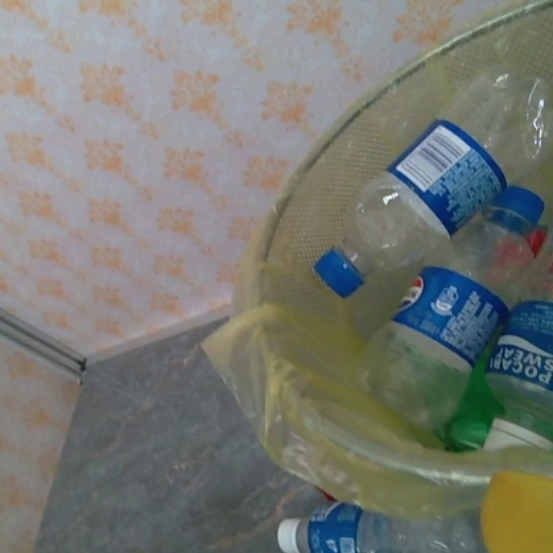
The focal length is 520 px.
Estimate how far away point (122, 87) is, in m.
0.529
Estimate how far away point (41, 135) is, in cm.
59.1
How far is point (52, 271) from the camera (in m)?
0.801
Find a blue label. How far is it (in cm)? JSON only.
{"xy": [445, 166], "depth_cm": 28.3}
